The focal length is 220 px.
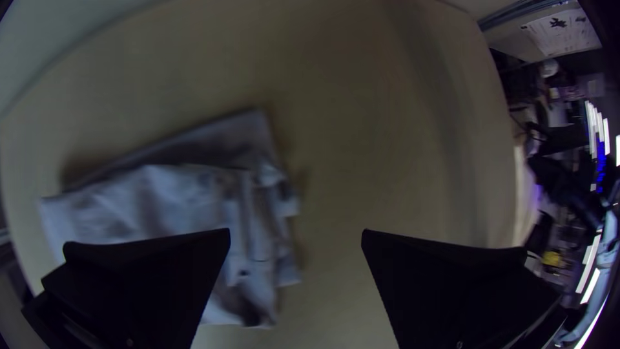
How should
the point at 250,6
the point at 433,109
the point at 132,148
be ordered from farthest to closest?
1. the point at 433,109
2. the point at 250,6
3. the point at 132,148

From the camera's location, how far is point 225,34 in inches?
9.84

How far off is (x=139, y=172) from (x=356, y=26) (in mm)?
380

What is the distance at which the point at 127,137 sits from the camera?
0.218 metres

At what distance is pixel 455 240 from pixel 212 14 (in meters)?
0.575

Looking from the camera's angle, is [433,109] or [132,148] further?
[433,109]

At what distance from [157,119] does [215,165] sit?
0.326 feet

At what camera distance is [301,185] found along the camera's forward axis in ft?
0.894

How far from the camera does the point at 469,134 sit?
14.02 inches

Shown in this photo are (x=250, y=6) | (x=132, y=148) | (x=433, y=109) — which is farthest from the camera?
(x=433, y=109)

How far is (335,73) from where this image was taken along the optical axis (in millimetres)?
285

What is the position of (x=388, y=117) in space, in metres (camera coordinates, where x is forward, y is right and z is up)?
(0.304, 0.137, 0.089)

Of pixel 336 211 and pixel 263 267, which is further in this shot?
pixel 336 211

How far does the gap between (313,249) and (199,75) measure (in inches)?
10.44

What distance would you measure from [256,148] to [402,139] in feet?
0.709

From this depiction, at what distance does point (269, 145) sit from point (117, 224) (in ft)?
0.684

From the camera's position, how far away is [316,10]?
281 mm

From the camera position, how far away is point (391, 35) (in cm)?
31.2

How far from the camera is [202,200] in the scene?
0.211 meters

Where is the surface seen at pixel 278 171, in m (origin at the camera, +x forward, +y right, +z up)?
(0.240, -0.019, 0.006)

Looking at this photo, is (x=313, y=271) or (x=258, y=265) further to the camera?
(x=313, y=271)

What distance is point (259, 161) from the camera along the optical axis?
23.6 cm

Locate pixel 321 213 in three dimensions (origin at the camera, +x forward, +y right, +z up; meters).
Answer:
(0.278, 0.032, -0.046)
